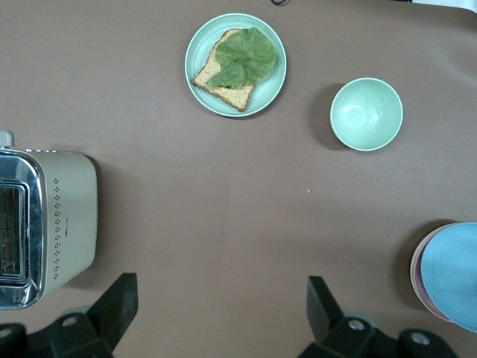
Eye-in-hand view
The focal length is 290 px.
Q: Check the distance from my fingertips to the toaster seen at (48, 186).
A: 41.1 cm
